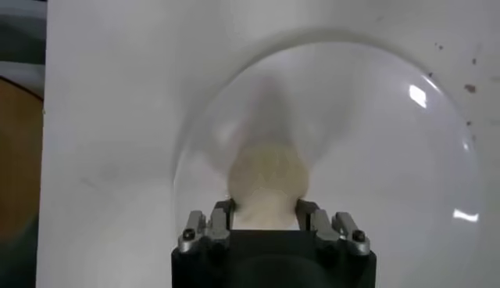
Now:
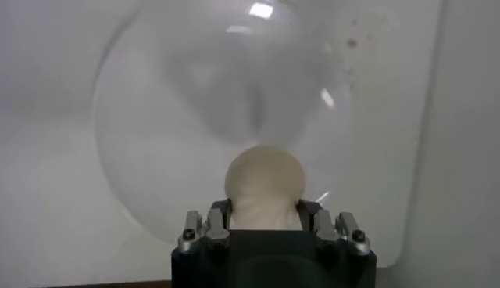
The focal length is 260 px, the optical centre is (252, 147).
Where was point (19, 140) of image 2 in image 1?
[100, 222]
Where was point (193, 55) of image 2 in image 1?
[281, 120]
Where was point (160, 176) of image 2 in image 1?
hidden
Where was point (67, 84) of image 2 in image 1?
[147, 160]
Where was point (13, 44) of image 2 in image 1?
[98, 122]
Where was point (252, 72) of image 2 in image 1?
[349, 134]
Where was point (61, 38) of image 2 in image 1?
[142, 112]
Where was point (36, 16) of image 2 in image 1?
[120, 91]
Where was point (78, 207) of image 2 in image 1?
out of view
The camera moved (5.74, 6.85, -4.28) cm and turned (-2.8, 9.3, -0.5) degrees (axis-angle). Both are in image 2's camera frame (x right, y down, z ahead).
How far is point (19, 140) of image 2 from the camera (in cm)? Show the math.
Same point in image 1: (100, 222)
Lens distortion: small
With the camera's turn undone = (100, 222) rotated by (2.8, -9.3, 0.5) degrees = (39, 215)
Parallax in y = 215 - 140 = 75 px
Pixels from centre = 215 - 147 = 68 px
Depth = (focal length * move down - pixels from centre * move ahead) / parallax = (260 * 6.85 - 68 * (-4.28)) / 75 = (1781 - (-291.04)) / 75 = 2072.04 / 75 = 27.6 cm
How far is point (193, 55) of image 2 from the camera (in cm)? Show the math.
Same point in image 1: (281, 120)
Lens distortion: small
With the camera's turn undone = (281, 120) rotated by (2.8, -9.3, 0.5) degrees = (239, 107)
Parallax in y = 107 - 55 = 52 px
Pixels from centre = 107 - 147 = -40 px
Depth = (focal length * move down - pixels from centre * move ahead) / parallax = (260 * 6.85 - (-40) * (-4.28)) / 52 = (1781 - 171.2) / 52 = 1609.8 / 52 = 31.0 cm
